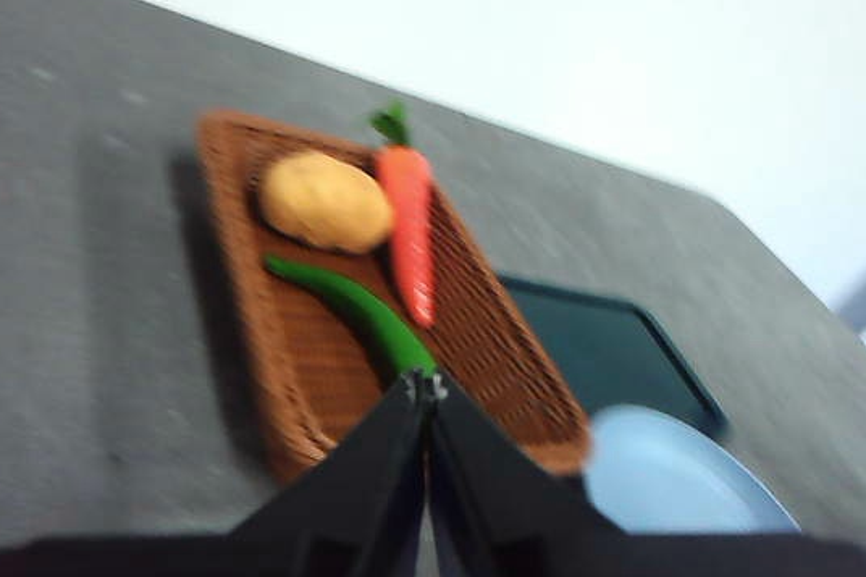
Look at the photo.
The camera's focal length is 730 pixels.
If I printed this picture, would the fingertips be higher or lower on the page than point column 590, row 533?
higher
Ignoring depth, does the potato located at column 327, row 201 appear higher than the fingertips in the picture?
yes
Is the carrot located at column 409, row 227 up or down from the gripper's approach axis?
down
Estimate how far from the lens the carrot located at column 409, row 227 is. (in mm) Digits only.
515
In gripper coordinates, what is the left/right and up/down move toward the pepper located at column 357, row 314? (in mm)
left: 41, down: 125
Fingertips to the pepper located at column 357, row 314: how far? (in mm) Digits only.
318
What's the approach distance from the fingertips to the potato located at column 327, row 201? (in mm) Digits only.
342
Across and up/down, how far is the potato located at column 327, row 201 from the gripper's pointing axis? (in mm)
left: 64, down: 69
